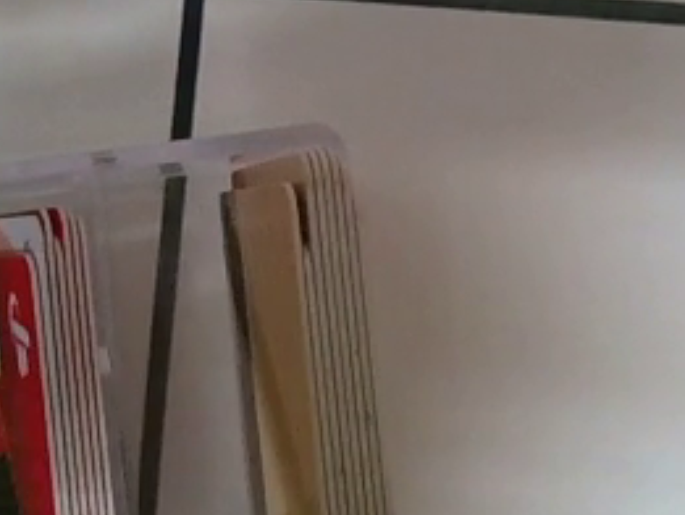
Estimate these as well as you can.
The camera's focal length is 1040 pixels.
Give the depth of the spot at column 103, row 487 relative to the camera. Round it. 13 centimetres.
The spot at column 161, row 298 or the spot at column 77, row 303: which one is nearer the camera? The spot at column 77, row 303.
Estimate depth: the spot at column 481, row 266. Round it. 18 centimetres.
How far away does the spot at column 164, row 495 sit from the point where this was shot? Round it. 19 centimetres.
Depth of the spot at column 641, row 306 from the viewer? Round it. 17 centimetres.
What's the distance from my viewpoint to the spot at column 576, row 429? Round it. 18 centimetres.
